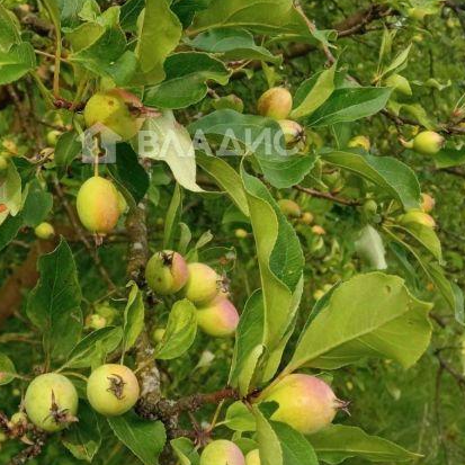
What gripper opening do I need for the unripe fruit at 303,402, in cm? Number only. 1.9
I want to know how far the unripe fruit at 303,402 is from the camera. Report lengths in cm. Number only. 29.1
